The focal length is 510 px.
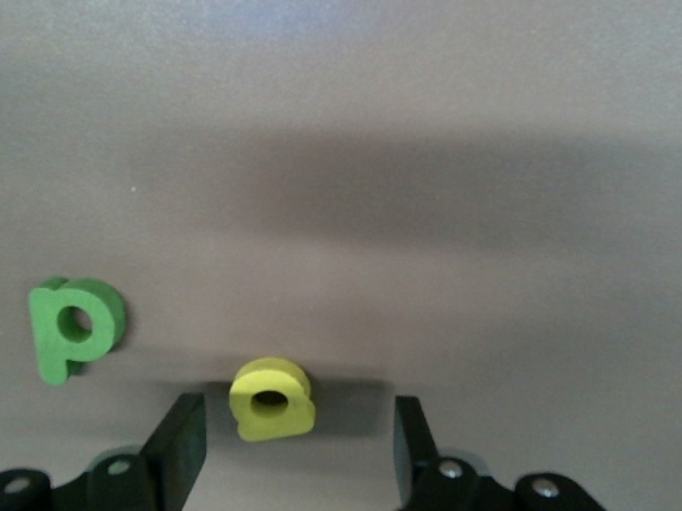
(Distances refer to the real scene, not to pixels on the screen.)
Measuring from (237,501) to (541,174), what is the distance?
0.485 feet

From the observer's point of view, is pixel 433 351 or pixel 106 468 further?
pixel 433 351

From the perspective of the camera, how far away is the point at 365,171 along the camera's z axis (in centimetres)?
14.0

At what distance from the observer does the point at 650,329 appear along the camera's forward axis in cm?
15.7

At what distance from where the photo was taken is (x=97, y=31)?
0.127 meters

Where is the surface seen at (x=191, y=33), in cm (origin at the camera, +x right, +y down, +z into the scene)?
(-3.9, -5.7, 12.7)

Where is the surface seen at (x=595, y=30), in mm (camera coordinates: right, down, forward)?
(66, -58, 128)

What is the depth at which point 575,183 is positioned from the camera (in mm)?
142

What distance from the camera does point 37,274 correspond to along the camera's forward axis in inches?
5.87

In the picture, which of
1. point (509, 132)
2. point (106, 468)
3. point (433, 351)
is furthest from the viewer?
point (433, 351)

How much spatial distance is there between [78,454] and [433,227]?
0.140 m

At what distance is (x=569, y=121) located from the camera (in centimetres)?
13.6

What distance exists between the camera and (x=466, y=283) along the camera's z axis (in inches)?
5.97

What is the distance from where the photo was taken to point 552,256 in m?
0.149

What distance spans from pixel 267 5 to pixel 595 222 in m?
0.108

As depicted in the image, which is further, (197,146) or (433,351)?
(433,351)

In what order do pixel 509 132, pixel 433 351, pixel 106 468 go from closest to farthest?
pixel 106 468
pixel 509 132
pixel 433 351

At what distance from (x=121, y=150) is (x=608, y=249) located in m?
0.142

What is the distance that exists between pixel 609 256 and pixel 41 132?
166mm

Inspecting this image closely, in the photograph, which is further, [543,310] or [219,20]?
[543,310]

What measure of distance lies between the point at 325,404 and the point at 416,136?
0.090 meters

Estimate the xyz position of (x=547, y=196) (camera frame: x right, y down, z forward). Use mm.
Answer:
(58, -17, 143)

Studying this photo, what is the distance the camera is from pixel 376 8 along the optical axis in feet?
0.412
